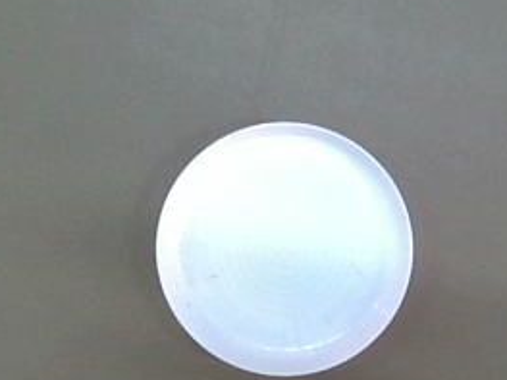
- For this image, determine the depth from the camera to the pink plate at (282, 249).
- about 55.5 cm
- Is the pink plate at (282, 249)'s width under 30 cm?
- yep
